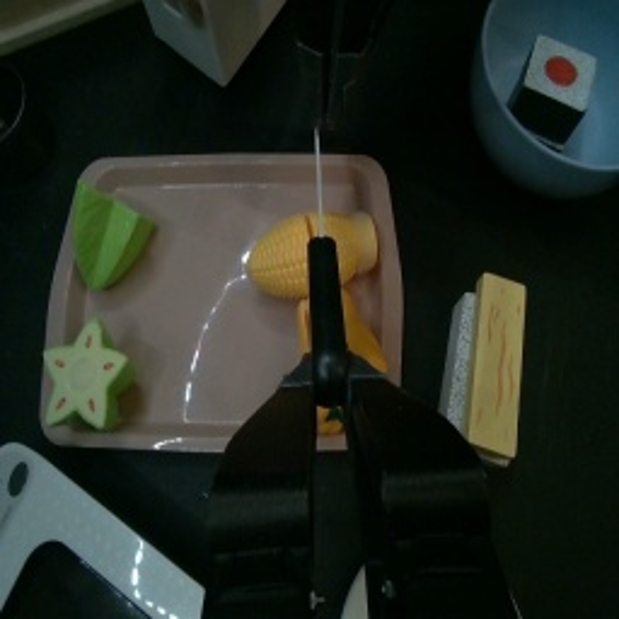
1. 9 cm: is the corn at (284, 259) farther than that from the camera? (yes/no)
Yes
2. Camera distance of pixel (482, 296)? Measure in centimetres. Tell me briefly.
Around 21.5 cm.
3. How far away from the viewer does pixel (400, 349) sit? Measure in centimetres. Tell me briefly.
I'd estimate 22.9 cm.
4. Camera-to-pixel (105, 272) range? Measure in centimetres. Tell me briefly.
Approximately 23.1 cm.
